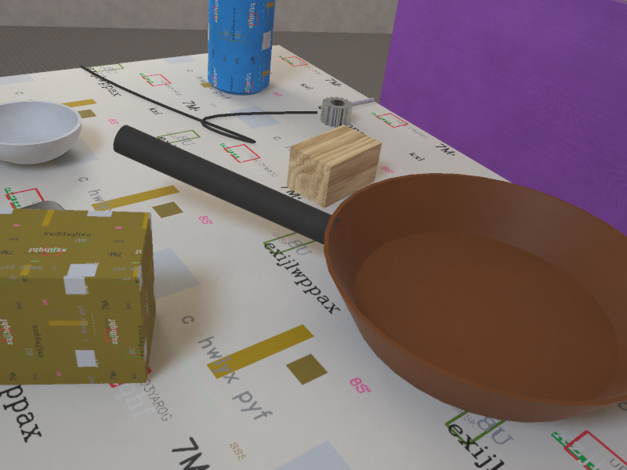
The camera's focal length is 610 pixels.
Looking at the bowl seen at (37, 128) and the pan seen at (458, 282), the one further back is the bowl.
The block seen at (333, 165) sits five hundred two millimetres from the camera.
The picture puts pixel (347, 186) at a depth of five hundred thirty-six millimetres.
